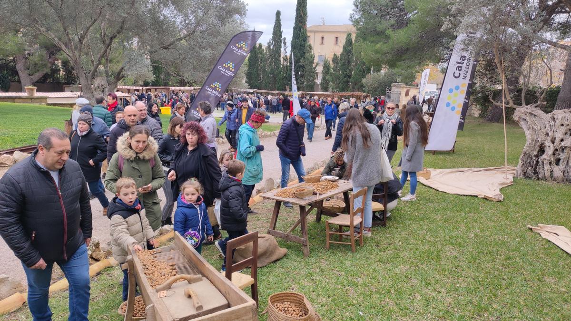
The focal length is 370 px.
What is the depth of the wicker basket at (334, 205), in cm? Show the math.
Edges: (322, 204), (345, 207)
Physical span: about 36.2 cm
Apparent span = sqrt((345 - 322)^2 + (207 - 204)^2) = 23 px
Depth = focal length * physical span / apparent span = 370 * 36.2 / 23 = 582.3 cm
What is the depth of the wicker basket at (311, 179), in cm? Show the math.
Edges: (303, 178), (320, 178)
Physical span: about 26.2 cm
Apparent span = 320 - 303 = 17 px
Depth = focal length * physical span / apparent span = 370 * 26.2 / 17 = 570.2 cm
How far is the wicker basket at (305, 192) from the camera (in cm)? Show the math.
Edges: (294, 192), (314, 190)
Physical span: about 25.5 cm
Apparent span = sqrt((314 - 294)^2 + (192 - 190)^2) = 20 px
Depth = focal length * physical span / apparent span = 370 * 25.5 / 20 = 471.8 cm
